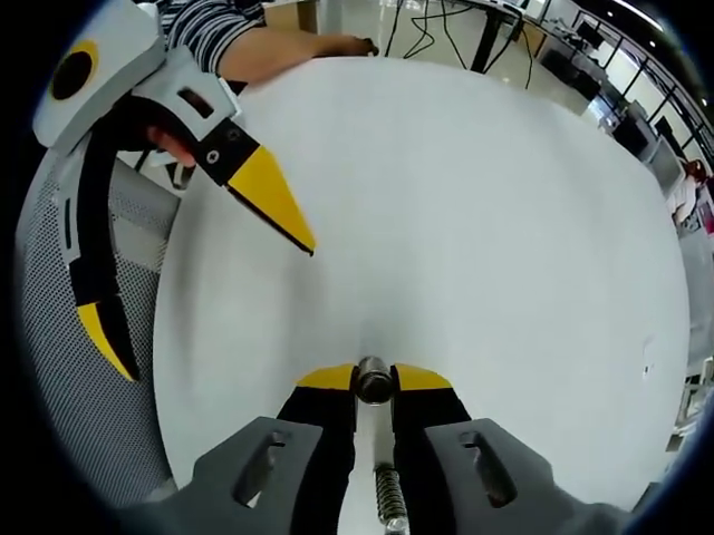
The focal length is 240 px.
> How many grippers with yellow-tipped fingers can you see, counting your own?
There are two grippers with yellow-tipped fingers.
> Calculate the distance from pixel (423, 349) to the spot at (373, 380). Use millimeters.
57 millimetres
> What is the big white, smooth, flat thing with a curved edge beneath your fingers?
A white tabletop.
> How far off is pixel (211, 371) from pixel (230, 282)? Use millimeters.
69 millimetres
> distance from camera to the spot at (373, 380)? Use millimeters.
95 millimetres
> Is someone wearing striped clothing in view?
Yes, a person in striped clothing is at the top left.
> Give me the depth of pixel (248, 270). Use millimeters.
156 millimetres
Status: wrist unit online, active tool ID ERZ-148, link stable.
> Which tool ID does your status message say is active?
ERZ-148
